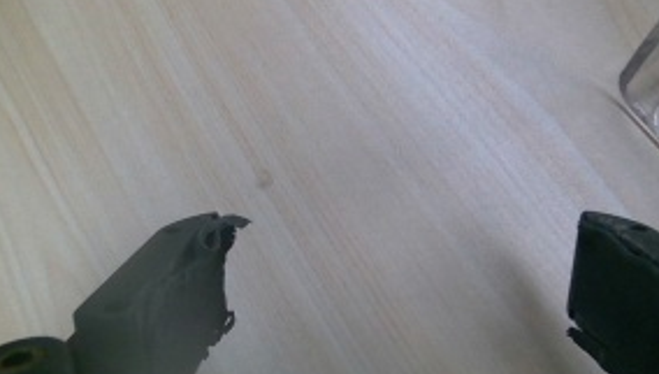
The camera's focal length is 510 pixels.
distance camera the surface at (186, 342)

roughly 7.9 cm

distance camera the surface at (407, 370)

roughly 14.0 cm

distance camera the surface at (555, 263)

roughly 13.5 cm

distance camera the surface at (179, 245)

roughly 8.3 cm

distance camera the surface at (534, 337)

roughly 13.3 cm

